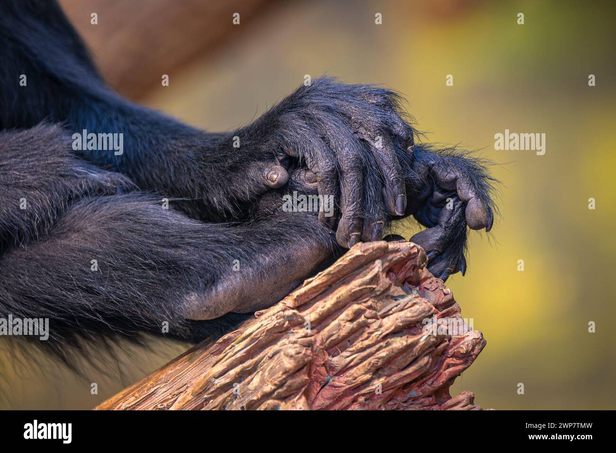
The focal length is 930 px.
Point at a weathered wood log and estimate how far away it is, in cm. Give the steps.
Location: (330, 346)
Edges: (96, 408), (459, 315)
Size in the image = √((459 - 96)² + (408 - 315)²) = 375 px
Real size ≈ 22.0 cm
Depth = focal length × real size / size in the image = 930 × 22.0 / 375 = 54.6 cm
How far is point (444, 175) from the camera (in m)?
0.60
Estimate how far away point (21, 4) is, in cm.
75.2
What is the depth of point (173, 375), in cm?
57.5
